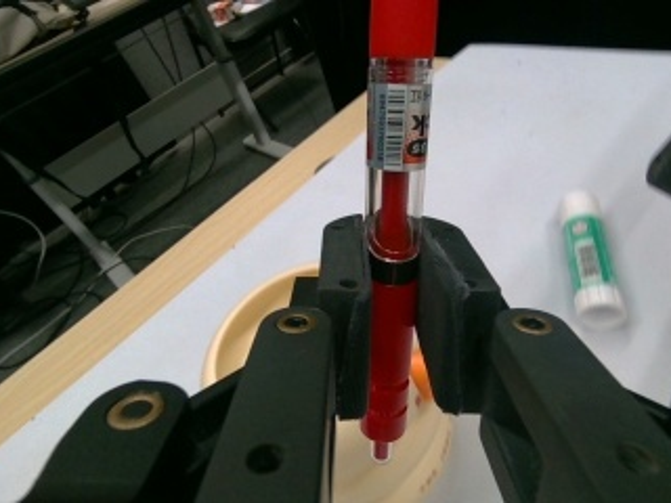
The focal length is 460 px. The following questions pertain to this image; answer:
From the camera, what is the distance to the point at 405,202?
9.4 centimetres

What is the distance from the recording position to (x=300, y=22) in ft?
6.76

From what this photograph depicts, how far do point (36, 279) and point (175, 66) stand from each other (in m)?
0.96

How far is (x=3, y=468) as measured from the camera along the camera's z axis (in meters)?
0.32

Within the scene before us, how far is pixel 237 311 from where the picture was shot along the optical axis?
0.22 m

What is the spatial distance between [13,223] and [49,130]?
13.47 inches

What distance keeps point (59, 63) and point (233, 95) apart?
905mm

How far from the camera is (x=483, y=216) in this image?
1.129 ft

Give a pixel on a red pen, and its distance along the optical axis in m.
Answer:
(397, 210), 0.094 m

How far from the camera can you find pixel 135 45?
164.6 cm

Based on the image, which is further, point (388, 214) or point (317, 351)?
point (388, 214)

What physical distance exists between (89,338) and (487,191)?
372 millimetres

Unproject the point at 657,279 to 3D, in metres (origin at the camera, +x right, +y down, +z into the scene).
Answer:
(0.193, 0.017, 0.261)

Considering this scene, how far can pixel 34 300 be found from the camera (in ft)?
5.46

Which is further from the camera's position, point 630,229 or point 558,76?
point 558,76

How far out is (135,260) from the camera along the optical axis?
164.9cm

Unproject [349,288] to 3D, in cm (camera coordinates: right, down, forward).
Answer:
(0.3, 0.7, 8.3)

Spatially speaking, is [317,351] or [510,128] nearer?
[317,351]
